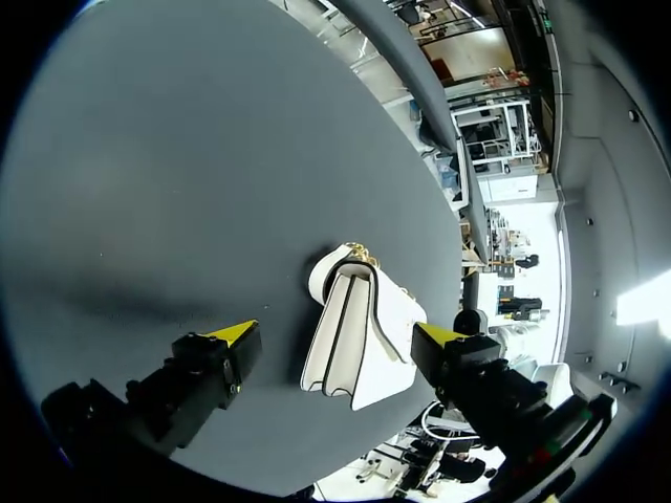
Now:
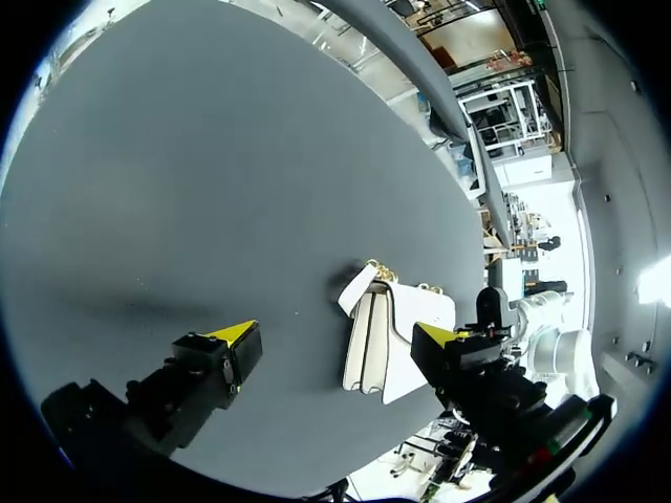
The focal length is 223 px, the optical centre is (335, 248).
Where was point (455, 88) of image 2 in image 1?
[449, 100]
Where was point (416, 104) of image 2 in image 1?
[408, 112]
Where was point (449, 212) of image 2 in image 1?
[432, 218]
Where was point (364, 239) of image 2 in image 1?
[345, 235]
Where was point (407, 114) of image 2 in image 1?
[399, 120]
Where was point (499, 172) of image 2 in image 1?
[483, 187]
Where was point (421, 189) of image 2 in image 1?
[407, 192]
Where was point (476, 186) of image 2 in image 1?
[459, 198]
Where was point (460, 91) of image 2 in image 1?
[454, 104]
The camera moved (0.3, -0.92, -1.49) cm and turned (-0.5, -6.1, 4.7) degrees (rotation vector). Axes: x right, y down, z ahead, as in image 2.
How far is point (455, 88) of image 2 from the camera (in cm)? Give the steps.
In image 1: (449, 100)
Lens distortion: too large to triangulate
Depth ~ 210.4 cm
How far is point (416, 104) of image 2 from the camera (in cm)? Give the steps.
In image 1: (408, 112)
Lens distortion: too large to triangulate
Depth ~ 258.2 cm
